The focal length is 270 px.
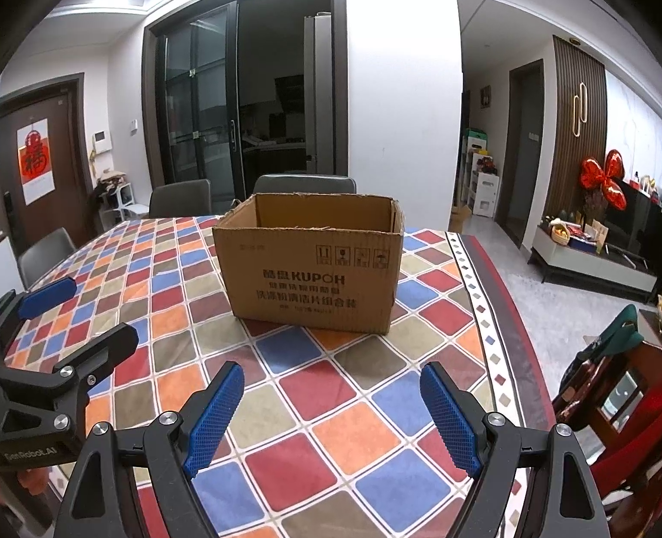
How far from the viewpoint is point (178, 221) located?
838 millimetres

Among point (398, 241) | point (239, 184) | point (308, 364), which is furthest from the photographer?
point (239, 184)

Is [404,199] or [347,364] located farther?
[404,199]

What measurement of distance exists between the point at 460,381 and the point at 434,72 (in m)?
1.415

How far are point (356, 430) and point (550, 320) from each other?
1.871m

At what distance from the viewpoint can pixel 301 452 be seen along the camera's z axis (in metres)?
0.208

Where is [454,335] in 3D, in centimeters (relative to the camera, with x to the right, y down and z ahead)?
(17.7, 9.3, 34.2)

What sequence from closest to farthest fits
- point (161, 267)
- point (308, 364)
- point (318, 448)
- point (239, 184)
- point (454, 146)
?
point (318, 448)
point (308, 364)
point (161, 267)
point (454, 146)
point (239, 184)

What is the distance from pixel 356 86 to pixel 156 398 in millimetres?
1471

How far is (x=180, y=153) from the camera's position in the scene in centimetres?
165.2

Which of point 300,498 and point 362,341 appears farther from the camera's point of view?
point 362,341

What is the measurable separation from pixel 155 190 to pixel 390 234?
1.139 meters

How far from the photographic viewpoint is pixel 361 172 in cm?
138.7

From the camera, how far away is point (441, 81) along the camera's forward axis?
3.358 feet

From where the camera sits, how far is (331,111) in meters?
1.335

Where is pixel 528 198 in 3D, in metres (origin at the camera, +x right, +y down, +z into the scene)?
(2.105, -0.806, 2.190)

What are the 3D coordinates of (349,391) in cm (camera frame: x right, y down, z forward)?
(2.1, 13.6, 27.3)

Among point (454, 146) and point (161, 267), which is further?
point (454, 146)

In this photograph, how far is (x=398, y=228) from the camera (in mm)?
306

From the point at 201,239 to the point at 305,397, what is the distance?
0.559m

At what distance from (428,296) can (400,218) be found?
172 mm

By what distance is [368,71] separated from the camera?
1084mm

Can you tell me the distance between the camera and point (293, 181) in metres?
0.838
